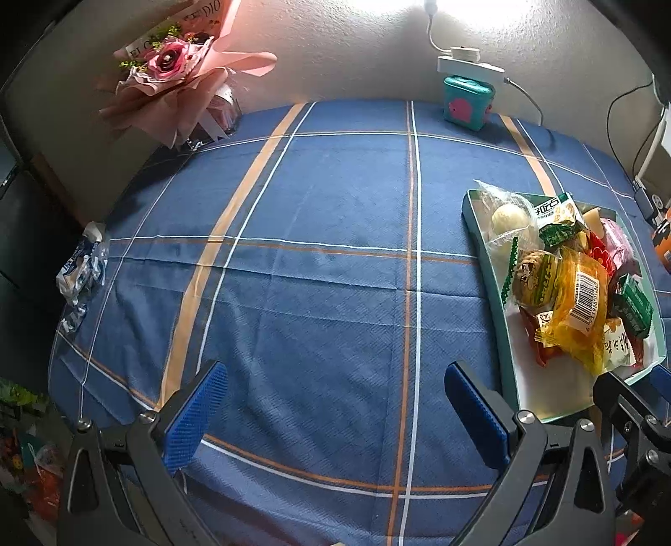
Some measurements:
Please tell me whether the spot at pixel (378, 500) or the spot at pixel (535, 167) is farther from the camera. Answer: spot at pixel (535, 167)
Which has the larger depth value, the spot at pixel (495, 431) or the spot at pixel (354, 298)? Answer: spot at pixel (354, 298)
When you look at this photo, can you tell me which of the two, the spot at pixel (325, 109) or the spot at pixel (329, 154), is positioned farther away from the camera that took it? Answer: spot at pixel (325, 109)
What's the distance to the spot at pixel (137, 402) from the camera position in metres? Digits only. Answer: 0.205
